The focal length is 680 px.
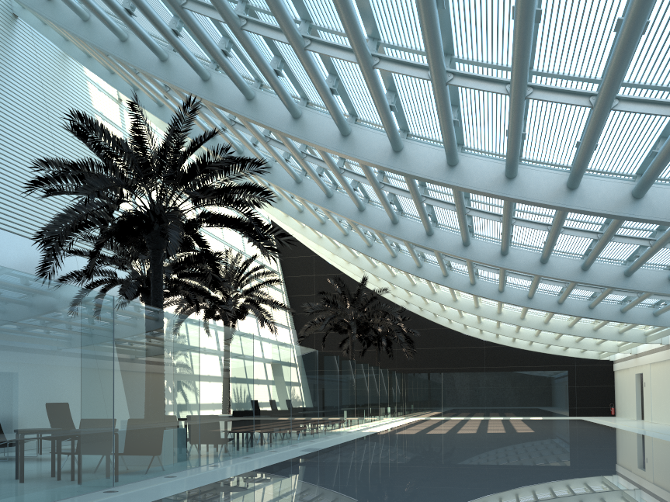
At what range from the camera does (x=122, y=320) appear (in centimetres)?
948

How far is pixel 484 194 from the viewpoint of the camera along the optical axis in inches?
452

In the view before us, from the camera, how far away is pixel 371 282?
3644cm

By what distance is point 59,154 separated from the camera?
21950 millimetres

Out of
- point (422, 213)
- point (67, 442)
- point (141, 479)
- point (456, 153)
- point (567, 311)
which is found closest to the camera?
point (67, 442)

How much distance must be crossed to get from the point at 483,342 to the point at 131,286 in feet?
88.1

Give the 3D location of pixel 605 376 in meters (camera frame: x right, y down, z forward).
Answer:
(15.65, 7.24, 38.91)

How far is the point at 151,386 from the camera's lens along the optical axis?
10.1 metres

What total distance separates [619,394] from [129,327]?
34303 millimetres

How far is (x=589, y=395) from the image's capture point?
128ft

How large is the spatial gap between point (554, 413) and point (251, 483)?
105 feet

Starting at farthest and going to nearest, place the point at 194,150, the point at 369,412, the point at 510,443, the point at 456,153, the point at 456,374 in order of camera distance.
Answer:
the point at 456,374
the point at 369,412
the point at 510,443
the point at 194,150
the point at 456,153

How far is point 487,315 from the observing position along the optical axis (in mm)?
28759

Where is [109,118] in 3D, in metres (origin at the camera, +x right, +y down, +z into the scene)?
(-8.43, -4.87, 26.34)

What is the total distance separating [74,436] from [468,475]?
5990 millimetres

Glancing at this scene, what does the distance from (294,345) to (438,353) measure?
2496 cm

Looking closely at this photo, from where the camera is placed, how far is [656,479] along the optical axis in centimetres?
977

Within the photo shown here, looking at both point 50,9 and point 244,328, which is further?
point 244,328

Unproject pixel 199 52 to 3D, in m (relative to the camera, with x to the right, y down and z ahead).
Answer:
(-2.45, -3.51, 12.94)

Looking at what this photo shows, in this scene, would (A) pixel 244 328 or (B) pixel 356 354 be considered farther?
(B) pixel 356 354

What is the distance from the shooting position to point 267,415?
15.2 metres

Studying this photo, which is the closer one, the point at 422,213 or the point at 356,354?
the point at 422,213

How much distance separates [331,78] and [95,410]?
5931 millimetres
